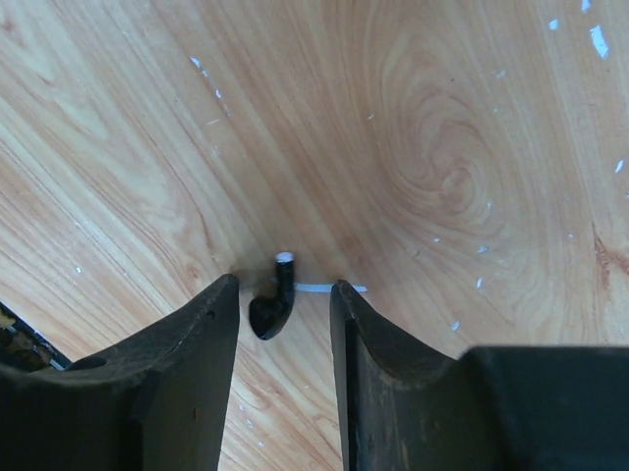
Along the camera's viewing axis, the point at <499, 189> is 5.2 inches out.
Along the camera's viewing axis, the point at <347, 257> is 5.7 inches out.
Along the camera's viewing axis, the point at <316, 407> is 7.4 inches out.
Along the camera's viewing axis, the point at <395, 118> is 4.7 inches out.
